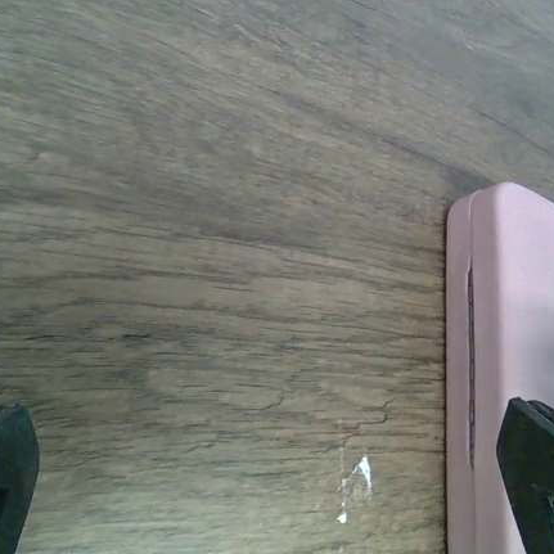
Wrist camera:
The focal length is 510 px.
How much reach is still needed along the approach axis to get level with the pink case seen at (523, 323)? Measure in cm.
Looks like 9.1cm.
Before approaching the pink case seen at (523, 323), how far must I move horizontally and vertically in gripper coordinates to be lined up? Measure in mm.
Move the gripper 99mm right and 35mm down.
